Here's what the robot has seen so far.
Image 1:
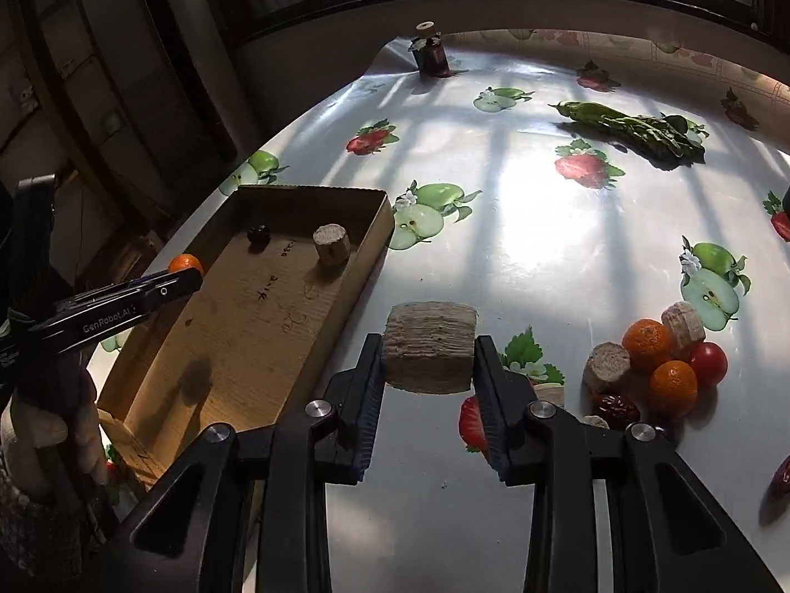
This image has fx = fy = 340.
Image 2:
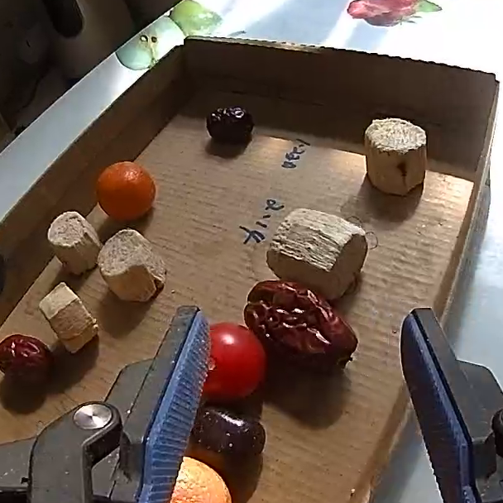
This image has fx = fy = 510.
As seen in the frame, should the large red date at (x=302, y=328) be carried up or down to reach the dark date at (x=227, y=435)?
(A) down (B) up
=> A
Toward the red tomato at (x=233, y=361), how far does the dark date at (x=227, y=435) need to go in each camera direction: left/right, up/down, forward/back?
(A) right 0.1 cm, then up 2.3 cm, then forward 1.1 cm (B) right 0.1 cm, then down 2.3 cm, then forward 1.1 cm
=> A
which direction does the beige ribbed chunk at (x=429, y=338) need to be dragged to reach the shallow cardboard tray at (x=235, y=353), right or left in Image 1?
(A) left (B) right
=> A
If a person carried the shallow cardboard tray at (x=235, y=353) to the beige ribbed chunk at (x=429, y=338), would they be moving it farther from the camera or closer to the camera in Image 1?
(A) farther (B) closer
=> B
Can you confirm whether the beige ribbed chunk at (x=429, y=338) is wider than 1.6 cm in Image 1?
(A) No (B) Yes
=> B
